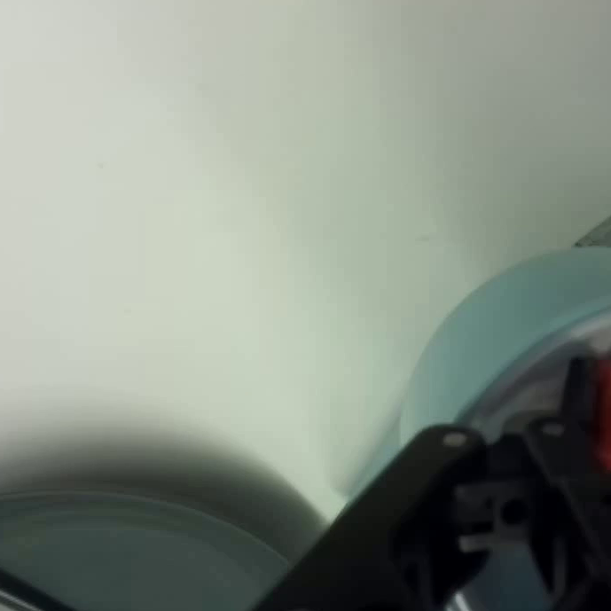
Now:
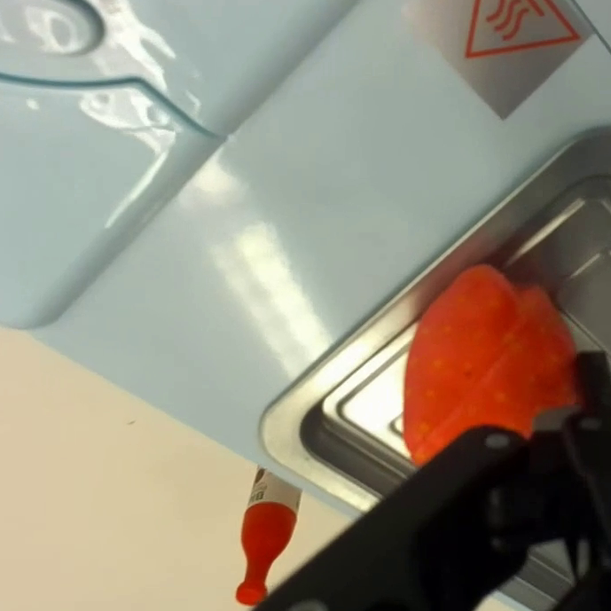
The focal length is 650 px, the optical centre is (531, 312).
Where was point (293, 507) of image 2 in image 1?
out of view
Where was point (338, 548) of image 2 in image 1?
on the gripper
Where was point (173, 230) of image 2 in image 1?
out of view
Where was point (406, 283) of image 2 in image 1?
out of view
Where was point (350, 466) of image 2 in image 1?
out of view
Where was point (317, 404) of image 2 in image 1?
out of view
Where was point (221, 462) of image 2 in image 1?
out of view
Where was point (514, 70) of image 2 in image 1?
out of view
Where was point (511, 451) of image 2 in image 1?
on the gripper
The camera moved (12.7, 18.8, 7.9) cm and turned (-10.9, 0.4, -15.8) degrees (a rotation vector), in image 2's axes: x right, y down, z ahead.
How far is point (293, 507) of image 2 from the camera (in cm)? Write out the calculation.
In image 1: out of view, so can't triangulate
Estimated depth ≈ 43.9 cm
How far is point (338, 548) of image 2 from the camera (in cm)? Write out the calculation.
In image 1: it moves with the camera, so can't triangulate
Estimated depth ≈ 9.3 cm
